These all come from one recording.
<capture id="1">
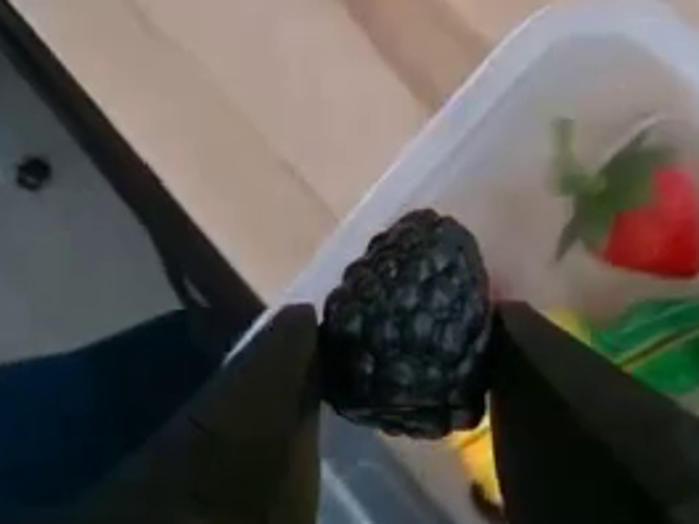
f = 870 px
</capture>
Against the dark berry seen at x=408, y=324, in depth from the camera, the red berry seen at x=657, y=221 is farther.
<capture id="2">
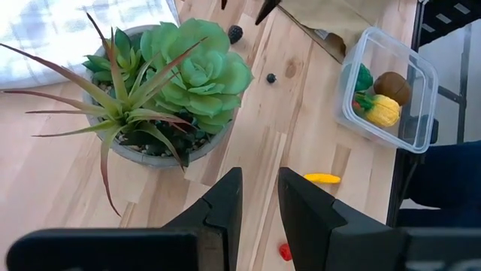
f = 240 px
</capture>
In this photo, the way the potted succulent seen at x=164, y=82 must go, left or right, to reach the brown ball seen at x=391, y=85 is right.
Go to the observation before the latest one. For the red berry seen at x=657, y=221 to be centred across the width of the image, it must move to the left.
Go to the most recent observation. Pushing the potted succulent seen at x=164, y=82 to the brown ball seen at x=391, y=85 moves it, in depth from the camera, farther
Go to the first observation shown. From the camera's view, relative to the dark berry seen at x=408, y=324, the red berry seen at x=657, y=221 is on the right.
